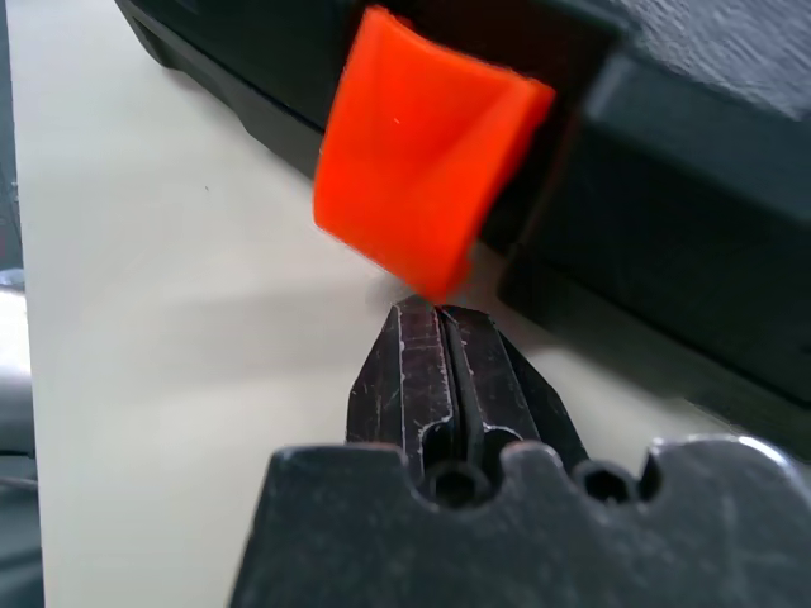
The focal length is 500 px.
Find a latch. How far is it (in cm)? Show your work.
Location: (425, 176)
Edge pixels: (361, 253), (461, 53)
Apparent size = √((461 - 361)² + (253 - 53)²) = 224 px
Physical size ≈ 3.7 cm
Distance = focal length × physical size / apparent size = 500 × 3.7 / 224 = 8.3 cm
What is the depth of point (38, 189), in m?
0.130
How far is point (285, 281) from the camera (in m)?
0.118
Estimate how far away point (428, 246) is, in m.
0.081
